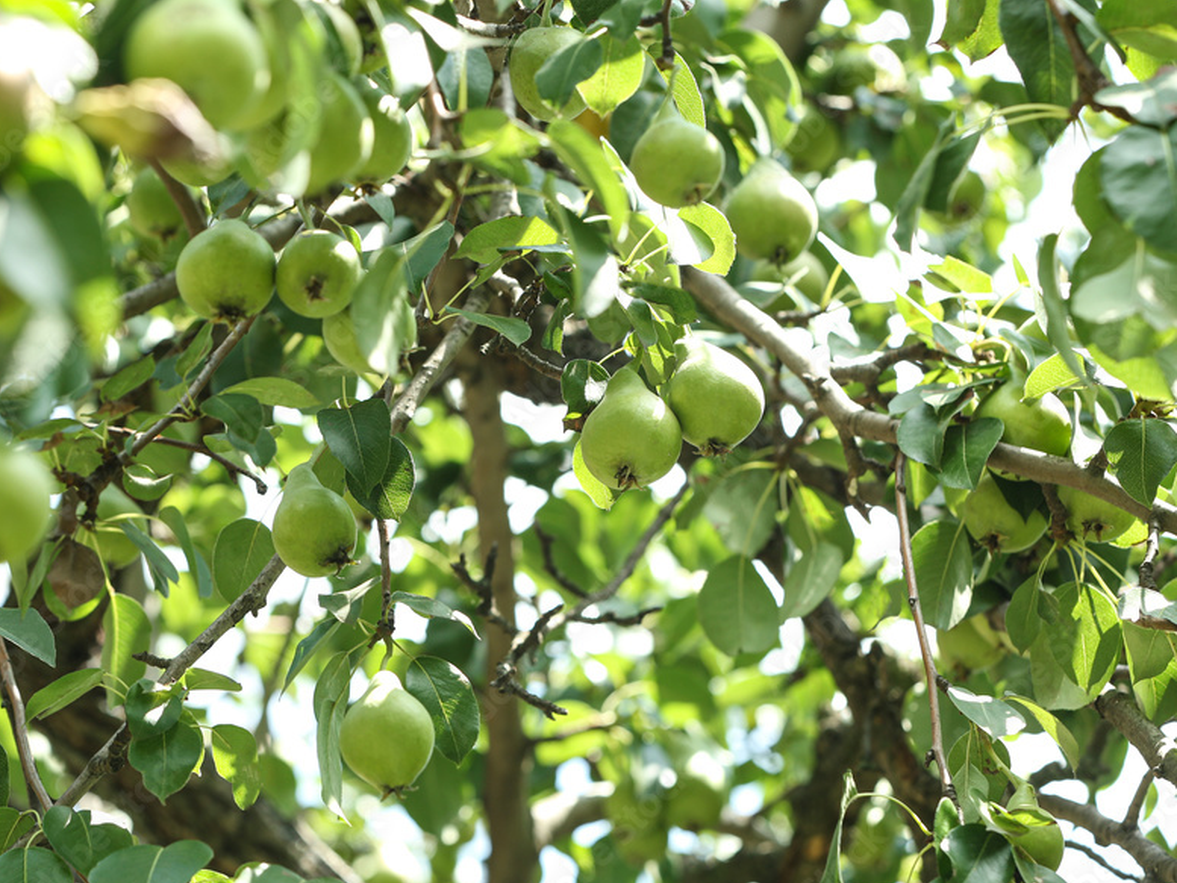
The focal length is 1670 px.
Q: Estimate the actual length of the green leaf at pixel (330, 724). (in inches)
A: Best guess, 3.3 in.
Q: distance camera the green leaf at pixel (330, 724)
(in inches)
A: 36.2 in, roughly.
